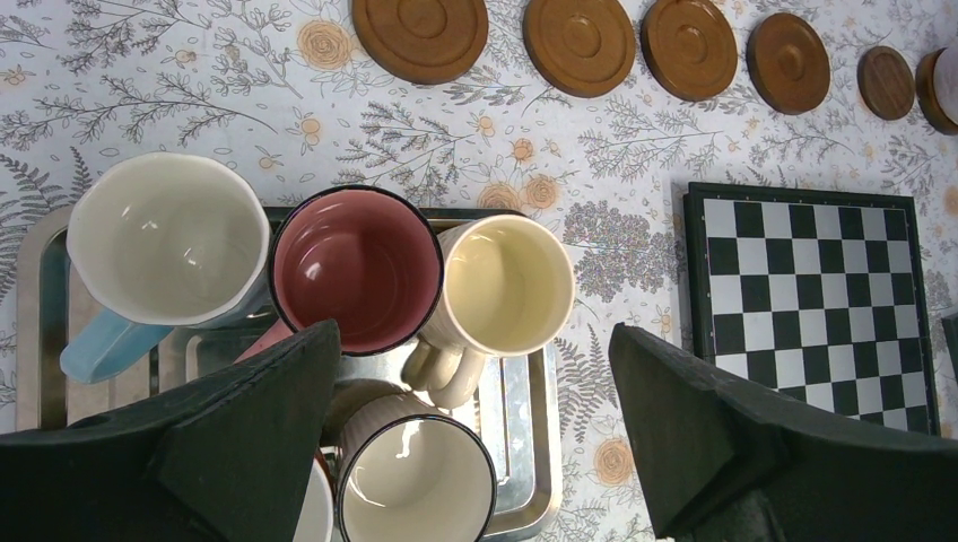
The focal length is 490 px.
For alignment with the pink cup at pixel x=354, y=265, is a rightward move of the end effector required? no
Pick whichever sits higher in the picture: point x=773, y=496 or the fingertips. the fingertips
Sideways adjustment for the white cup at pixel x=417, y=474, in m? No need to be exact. left 0.04 m
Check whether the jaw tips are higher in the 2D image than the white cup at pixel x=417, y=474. yes
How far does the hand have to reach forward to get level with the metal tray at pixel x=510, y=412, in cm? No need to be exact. 8 cm
